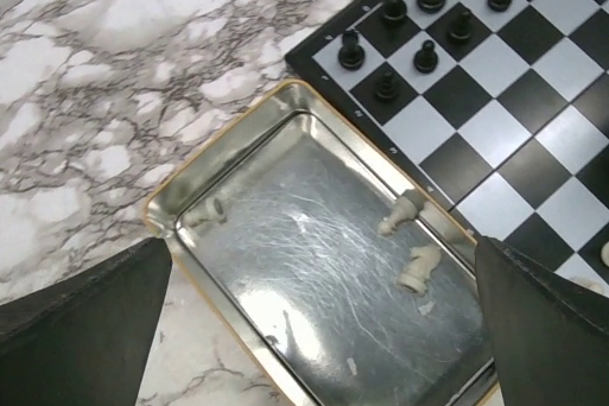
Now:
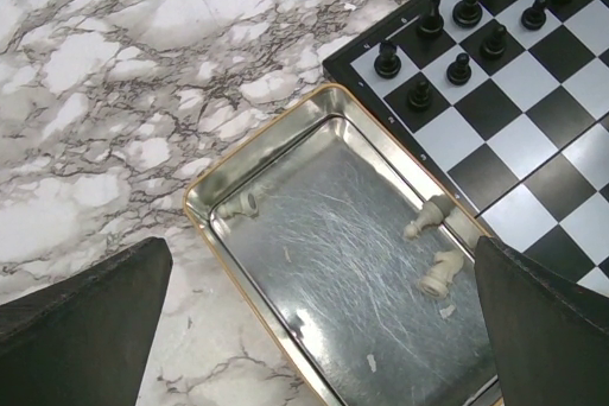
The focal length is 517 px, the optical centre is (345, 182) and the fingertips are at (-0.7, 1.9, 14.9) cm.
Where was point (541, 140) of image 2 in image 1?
[514, 126]
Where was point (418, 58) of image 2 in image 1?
[383, 47]
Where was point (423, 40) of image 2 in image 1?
[387, 29]
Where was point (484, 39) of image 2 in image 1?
[450, 24]
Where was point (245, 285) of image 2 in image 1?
[214, 295]
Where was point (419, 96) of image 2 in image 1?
[385, 87]
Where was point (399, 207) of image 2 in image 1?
[371, 203]
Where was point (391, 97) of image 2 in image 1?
[357, 90]
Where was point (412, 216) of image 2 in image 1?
[385, 212]
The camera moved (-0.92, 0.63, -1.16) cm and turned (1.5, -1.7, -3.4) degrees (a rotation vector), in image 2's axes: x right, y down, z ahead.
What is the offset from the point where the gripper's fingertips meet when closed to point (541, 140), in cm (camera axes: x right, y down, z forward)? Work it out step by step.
In image 1: (514, 126)
Lens distortion: small, but the point shifts too little to triangulate reliably
Depth by eye: about 31.5 cm
Right of the camera = (x - centre x) * depth / focal length = (541 - 345) * 31.5 / 517 = 11.9 cm
Down from the camera = (y - centre y) * depth / focal length = (140 - 182) * 31.5 / 517 = -2.6 cm
From the fingertips = (right, down, depth) - fingertips = (11.9, -2.6, 31.5) - (-0.7, 1.9, 14.9) = (12.6, -4.5, 16.6) cm
Would the fingertips close on that exact spot? no
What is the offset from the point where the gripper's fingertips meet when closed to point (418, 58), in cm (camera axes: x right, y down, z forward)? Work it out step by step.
In image 1: (383, 47)
Lens distortion: small
Without the rotation = (383, 47) rotated by (-1.5, 1.7, 3.4) degrees = (406, 64)
Disparity in x = 406 - 418 = -12 px
Pixels from centre = 406 - 345 = 61 px
Depth = (focal length * move right - pixels from centre * move ahead) / disparity = (517 * (-0.92) - 61 * (-1.16)) / (-12) = (-475.64 - (-70.76)) / (-12) = -404.88 / (-12) = 33.7 cm
Right of the camera = (x - centre x) * depth / focal length = (418 - 345) * 33.7 / 517 = 4.8 cm
Down from the camera = (y - centre y) * depth / focal length = (58 - 182) * 33.7 / 517 = -8.1 cm
From the fingertips = (right, down, depth) - fingertips = (4.8, -8.1, 33.7) - (-0.7, 1.9, 14.9) = (5.5, -10.0, 18.8) cm
Would the fingertips close on that exact spot? no
